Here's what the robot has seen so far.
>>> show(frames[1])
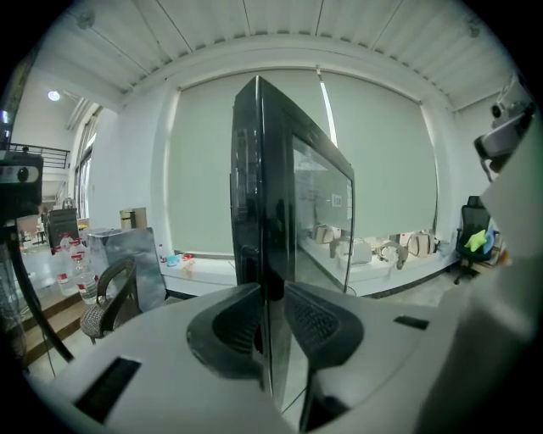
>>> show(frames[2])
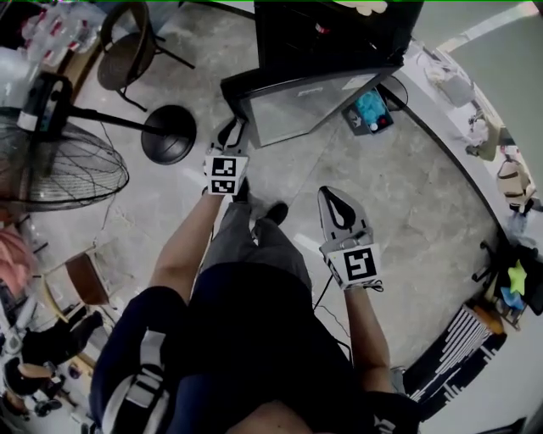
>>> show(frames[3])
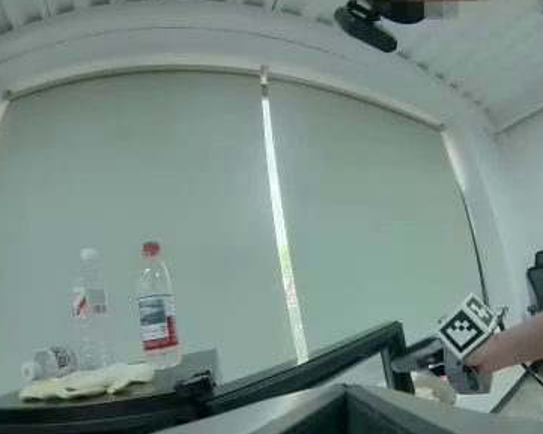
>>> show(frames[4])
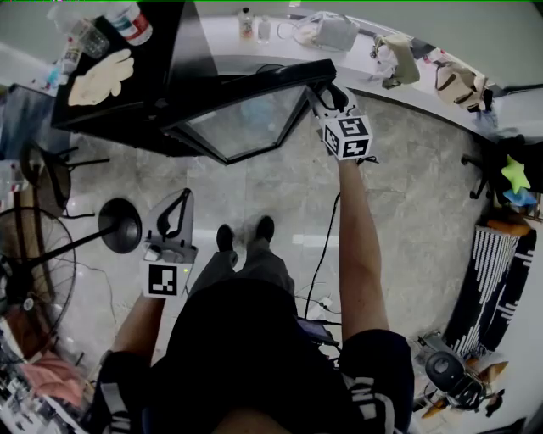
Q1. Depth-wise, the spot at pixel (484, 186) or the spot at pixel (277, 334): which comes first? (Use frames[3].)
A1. spot at pixel (277, 334)

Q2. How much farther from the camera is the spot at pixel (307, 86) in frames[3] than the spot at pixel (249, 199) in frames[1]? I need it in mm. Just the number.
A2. 1472

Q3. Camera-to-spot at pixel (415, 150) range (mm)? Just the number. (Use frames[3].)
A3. 1627

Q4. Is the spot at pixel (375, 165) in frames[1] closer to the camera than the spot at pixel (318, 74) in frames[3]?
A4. yes

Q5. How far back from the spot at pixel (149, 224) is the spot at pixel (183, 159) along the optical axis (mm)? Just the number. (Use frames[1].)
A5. 156

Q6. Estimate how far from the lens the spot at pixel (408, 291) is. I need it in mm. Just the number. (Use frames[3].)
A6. 1113

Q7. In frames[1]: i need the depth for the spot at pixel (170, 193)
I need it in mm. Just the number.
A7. 1192

